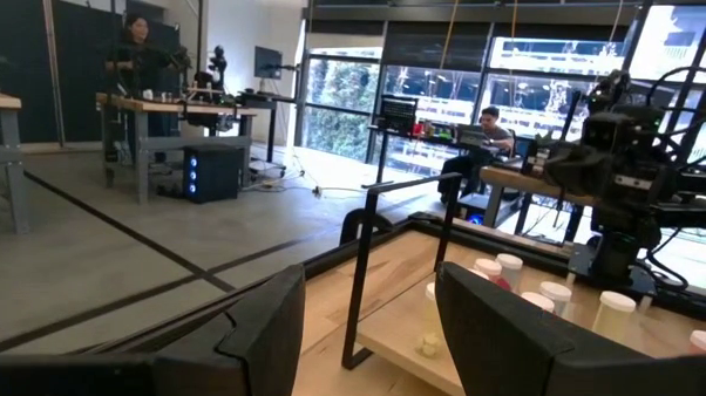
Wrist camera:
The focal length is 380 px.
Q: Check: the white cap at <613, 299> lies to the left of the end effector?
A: no
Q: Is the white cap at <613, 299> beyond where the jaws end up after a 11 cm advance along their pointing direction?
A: yes
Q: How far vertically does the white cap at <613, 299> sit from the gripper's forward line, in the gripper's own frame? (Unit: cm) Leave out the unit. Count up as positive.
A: -13.8
